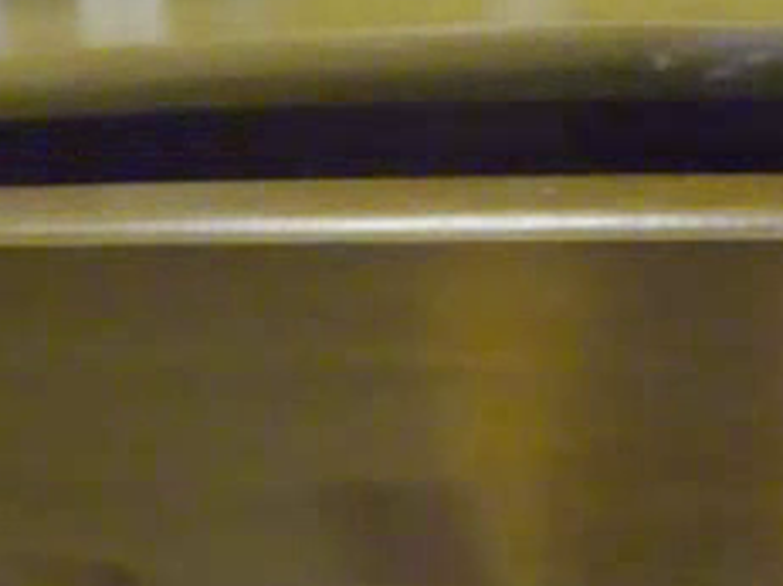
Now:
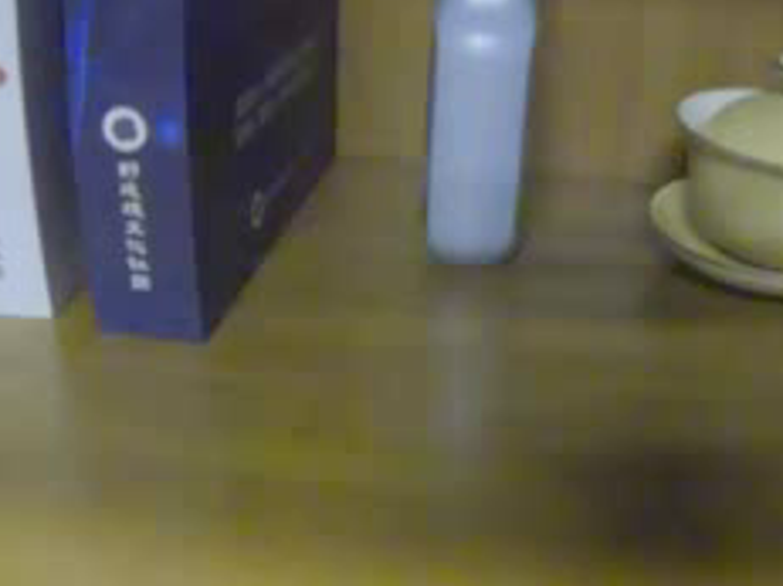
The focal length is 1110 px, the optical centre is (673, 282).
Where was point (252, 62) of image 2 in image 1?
out of view
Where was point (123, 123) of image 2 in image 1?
out of view
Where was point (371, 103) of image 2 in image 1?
out of view
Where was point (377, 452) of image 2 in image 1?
out of view
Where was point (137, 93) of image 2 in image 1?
out of view
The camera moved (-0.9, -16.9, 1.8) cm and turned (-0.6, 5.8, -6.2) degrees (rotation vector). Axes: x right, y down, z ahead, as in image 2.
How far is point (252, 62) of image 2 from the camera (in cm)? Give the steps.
Match in image 1: out of view, so can't triangulate
Depth by eye ≈ 30.5 cm
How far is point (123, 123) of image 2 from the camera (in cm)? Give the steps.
Match in image 1: out of view, so can't triangulate
Depth by eye ≈ 26.2 cm
